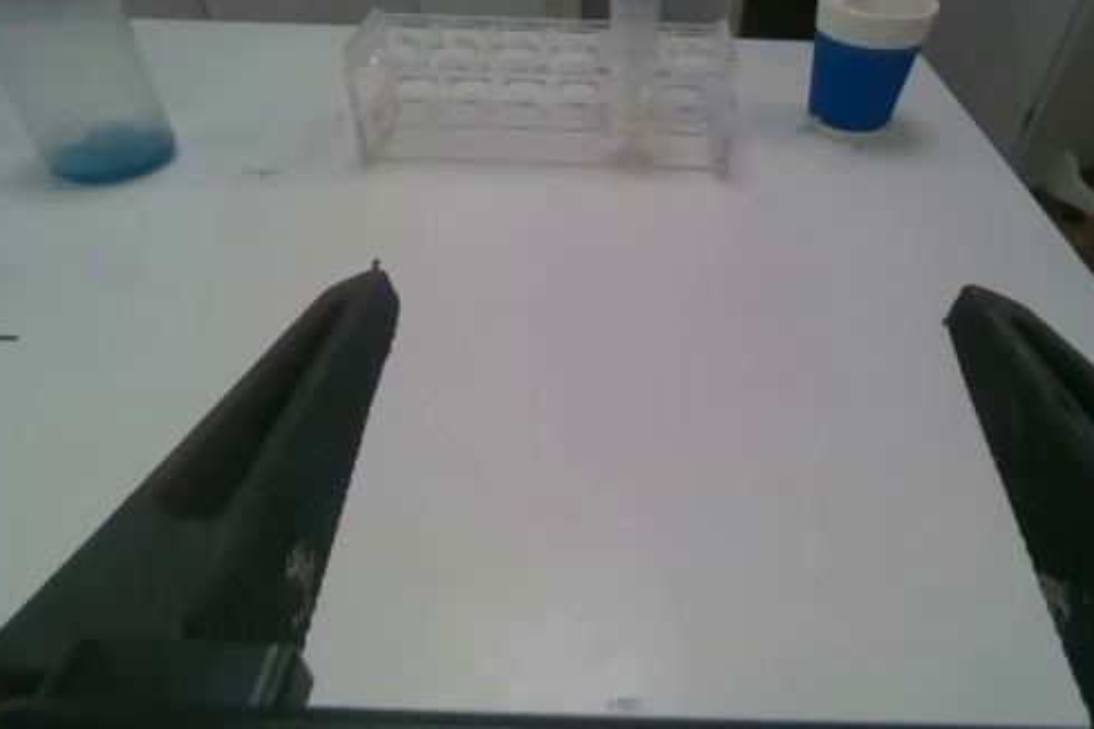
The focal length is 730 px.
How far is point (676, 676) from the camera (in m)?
0.240
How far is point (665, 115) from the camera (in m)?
0.476
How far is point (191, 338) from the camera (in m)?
0.350
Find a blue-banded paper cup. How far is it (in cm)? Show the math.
Location: (873, 32)
Edge pixels: (815, 52), (913, 61)
Size in pixels = sqrt((913 - 815)**2 + (61 - 52)**2) = 98 px
Real size ~ 6.4 cm
Distance = focal length * real size / size in pixels = 730 * 6.4 / 98 = 47.7 cm
